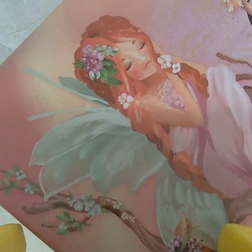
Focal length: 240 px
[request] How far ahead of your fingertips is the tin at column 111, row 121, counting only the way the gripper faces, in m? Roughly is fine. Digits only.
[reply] 0.03
